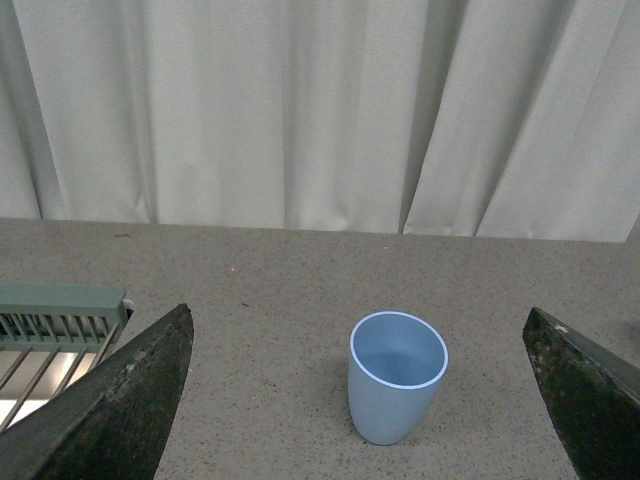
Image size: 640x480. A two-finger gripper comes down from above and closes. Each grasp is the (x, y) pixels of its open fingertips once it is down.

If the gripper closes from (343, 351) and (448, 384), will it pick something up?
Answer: Yes

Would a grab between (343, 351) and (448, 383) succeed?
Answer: Yes

